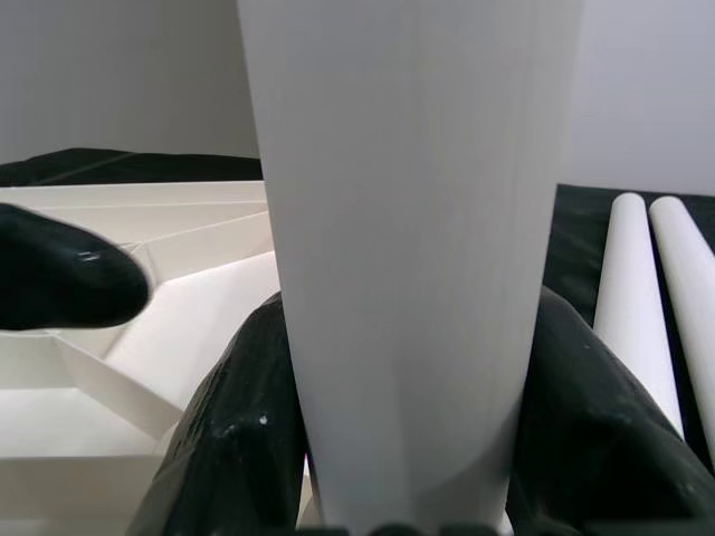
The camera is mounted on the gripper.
Seen from the camera, which is farther off, the point at (258, 389) or the point at (678, 221)? -> point at (678, 221)
